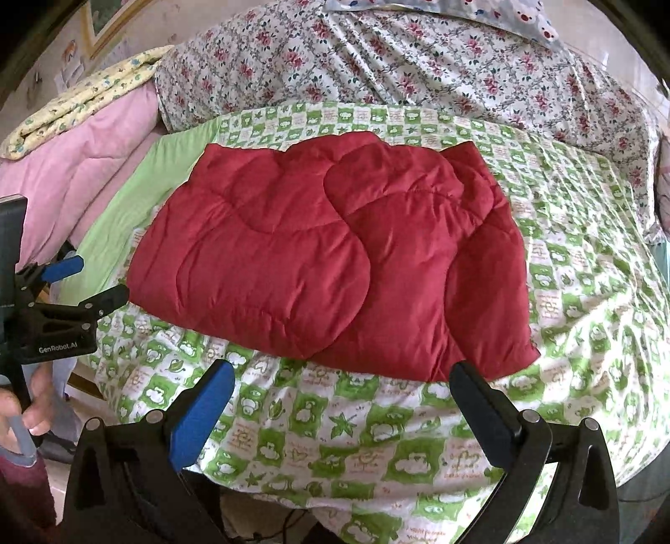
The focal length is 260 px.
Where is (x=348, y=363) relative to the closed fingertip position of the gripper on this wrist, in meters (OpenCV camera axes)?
(0.005, 0.024, 0.068)

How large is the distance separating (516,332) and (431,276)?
0.266ft

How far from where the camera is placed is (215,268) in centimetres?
22.4

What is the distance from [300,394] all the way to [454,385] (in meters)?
0.182

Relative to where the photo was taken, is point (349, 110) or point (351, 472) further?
point (349, 110)

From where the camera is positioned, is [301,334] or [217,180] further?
[217,180]

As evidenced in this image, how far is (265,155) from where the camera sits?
351mm

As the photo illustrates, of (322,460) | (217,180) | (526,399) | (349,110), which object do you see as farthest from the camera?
(349,110)

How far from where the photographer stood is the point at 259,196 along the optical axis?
0.271 meters

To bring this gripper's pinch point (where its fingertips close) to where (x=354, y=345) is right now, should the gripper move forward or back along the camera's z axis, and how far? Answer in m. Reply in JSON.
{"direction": "forward", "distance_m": 0.058}

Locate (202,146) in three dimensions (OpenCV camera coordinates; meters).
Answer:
(-0.412, -0.418, 0.607)

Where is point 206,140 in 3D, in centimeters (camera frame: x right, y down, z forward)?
(-40.1, -43.9, 60.7)

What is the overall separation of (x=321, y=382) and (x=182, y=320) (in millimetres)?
167

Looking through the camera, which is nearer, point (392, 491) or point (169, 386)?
point (392, 491)

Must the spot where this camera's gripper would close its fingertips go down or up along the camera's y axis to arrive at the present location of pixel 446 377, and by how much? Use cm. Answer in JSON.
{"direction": "down", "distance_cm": 3.2}

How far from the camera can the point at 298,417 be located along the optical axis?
229 mm

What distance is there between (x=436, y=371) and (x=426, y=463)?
7.4 centimetres

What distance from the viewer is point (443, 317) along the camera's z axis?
18.1 centimetres

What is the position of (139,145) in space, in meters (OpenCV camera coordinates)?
(-0.705, -0.495, 0.596)

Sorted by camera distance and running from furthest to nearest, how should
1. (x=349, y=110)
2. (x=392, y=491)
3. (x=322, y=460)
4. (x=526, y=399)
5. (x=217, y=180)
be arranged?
(x=349, y=110), (x=217, y=180), (x=322, y=460), (x=526, y=399), (x=392, y=491)

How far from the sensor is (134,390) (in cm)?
22.3

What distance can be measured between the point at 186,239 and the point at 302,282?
16.8 centimetres

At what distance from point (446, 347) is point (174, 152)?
35.35 inches

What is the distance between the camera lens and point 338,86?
1.605 feet

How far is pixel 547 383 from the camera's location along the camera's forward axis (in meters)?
0.168

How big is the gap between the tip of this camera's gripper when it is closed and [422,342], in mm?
74

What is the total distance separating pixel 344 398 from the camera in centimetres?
22.1
